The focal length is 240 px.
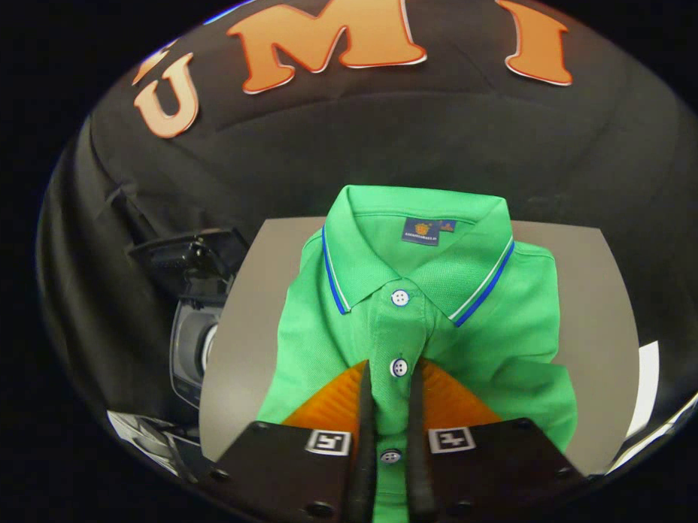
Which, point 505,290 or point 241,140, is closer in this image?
point 505,290

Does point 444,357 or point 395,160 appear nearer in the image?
point 444,357

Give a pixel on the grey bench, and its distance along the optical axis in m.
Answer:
[581, 291], 0.130 m

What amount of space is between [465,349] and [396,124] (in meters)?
0.526

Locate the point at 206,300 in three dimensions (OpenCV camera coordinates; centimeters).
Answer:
(-36.2, 10.5, 51.9)

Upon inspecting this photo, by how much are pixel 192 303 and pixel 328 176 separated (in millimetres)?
534

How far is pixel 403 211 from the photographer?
0.205 metres

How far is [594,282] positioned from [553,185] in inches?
21.85

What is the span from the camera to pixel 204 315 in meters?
0.559

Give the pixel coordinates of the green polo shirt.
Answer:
(423, 321)

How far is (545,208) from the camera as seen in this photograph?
54.3 centimetres

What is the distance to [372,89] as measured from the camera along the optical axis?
0.377 meters

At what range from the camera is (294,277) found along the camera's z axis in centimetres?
22.9

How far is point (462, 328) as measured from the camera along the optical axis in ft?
0.439

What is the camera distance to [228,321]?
21.9 centimetres

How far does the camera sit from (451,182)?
0.565 meters

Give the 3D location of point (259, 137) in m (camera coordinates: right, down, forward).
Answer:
(-0.253, -0.366, 0.523)

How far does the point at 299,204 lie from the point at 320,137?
27.7 centimetres

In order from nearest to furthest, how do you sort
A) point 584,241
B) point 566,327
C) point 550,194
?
point 566,327, point 584,241, point 550,194

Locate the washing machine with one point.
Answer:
(194, 344)
